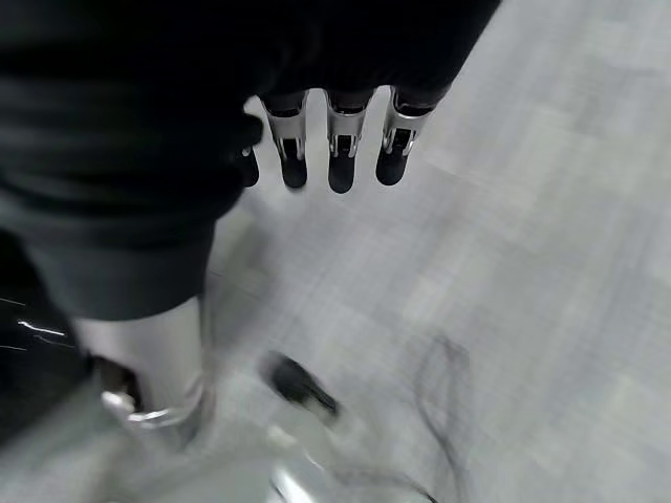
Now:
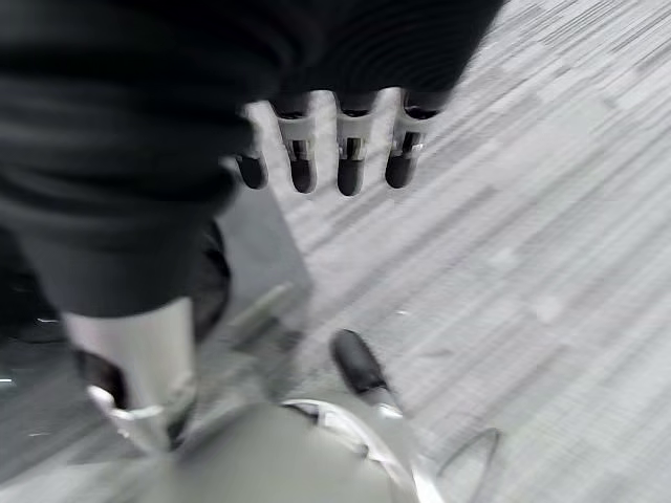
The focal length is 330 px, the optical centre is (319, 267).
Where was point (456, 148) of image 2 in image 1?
hidden
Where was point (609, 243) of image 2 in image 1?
[472, 90]
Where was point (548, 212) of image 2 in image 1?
hidden
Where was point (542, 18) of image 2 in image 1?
out of view
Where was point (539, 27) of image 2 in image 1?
out of view
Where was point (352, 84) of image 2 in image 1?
on the gripper
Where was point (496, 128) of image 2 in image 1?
hidden
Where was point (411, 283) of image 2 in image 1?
hidden
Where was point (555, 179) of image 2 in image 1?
hidden
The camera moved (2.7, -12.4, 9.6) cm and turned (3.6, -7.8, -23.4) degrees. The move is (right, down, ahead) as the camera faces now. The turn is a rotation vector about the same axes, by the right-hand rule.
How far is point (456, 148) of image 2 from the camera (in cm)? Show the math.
In image 1: hidden, so can't triangulate
Depth by eye ≈ 70.8 cm
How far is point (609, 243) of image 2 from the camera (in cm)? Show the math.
In image 1: (472, 90)
Lens distortion: small
With the camera's turn undone = (472, 90) rotated by (-3.6, 7.8, 23.4) degrees = (584, 189)
Disparity in y = 189 - 243 = -54 px
Pixels from centre = 189 - 267 = -78 px
Depth = (focal length * move down - pixels from centre * move ahead) / disparity = (330 * (-12.4) - (-78) * 9.6) / (-54) = (-4092 - (-748.8)) / (-54) = -3343.2 / (-54) = 61.9 cm
